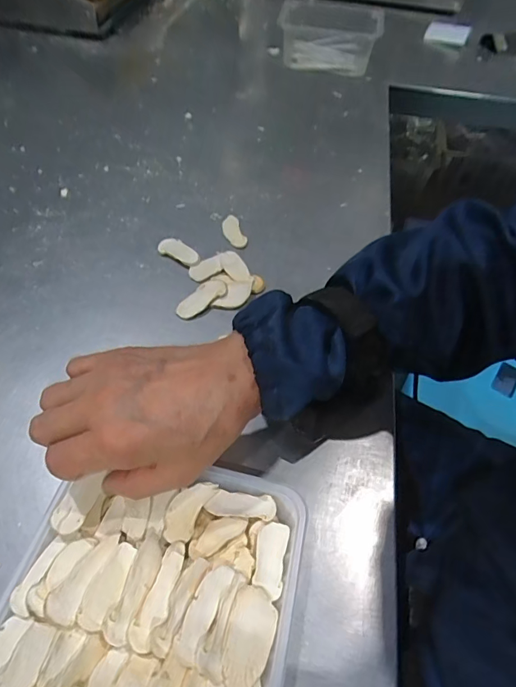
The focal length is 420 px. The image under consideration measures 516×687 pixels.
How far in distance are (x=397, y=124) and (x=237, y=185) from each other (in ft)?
4.12

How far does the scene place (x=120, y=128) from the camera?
22.32 inches

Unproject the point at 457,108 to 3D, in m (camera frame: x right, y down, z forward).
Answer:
(0.391, -0.461, 0.822)

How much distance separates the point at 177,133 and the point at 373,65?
55.0 cm

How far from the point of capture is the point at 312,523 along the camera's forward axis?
0.956 feet

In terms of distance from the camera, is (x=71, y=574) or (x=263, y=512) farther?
(x=263, y=512)

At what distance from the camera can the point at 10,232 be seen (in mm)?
442

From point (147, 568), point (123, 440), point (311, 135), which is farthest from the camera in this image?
point (311, 135)

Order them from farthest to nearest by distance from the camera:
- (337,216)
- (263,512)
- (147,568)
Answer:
(337,216) → (263,512) → (147,568)

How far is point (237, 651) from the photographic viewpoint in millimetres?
224

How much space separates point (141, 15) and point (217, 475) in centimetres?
93.6

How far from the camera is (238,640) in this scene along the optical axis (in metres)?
0.23

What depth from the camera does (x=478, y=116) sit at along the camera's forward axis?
2.804 ft

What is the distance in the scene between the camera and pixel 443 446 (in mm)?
411

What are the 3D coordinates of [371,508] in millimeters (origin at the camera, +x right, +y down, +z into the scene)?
(81, 118, 298)

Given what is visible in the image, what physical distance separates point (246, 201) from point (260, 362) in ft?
1.02

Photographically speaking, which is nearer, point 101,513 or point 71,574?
point 71,574

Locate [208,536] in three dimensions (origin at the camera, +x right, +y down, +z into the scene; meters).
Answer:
(-0.032, 0.123, 0.267)

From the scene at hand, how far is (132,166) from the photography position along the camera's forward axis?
516mm

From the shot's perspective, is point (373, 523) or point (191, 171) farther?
point (191, 171)

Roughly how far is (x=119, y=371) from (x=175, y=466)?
0.06m

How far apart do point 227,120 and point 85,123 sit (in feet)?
0.63

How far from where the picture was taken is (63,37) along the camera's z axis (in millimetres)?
720
